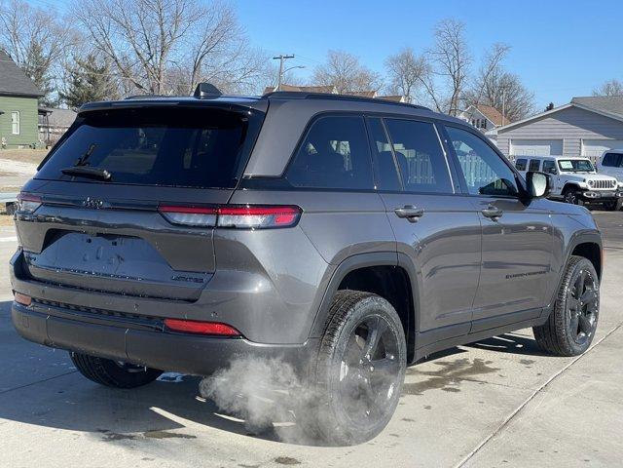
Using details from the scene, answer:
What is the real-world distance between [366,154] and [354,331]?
103 centimetres

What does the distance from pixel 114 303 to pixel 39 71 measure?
7458 cm

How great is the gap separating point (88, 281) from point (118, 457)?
36.9 inches

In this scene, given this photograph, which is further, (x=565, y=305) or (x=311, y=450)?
(x=565, y=305)

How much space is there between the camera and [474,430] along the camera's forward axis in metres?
4.60

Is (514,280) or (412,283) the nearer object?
(412,283)

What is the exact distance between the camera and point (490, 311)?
5.33 metres

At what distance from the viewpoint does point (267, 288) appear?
3670 mm

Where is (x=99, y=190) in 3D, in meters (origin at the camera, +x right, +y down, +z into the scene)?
(-1.09, -0.22, 4.04)

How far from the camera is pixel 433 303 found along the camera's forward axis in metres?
4.72

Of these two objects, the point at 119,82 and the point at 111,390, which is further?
the point at 119,82

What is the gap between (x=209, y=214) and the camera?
3.67 meters

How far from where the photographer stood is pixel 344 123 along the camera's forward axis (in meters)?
4.44

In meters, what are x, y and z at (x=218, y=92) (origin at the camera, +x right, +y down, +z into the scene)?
(-0.56, -0.86, 4.72)

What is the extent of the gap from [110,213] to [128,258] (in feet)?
0.84

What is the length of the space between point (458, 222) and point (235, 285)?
6.02 feet

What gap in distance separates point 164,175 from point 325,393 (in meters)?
1.36

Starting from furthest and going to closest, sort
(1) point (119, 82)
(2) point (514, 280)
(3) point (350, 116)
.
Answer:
(1) point (119, 82)
(2) point (514, 280)
(3) point (350, 116)

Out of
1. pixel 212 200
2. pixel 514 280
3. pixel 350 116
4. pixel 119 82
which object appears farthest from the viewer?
pixel 119 82

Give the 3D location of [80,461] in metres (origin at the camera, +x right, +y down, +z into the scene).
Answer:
(-1.19, 1.17, 4.01)

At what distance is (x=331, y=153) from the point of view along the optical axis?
4.28m

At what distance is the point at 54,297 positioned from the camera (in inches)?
163

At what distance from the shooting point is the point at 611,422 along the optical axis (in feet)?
15.8
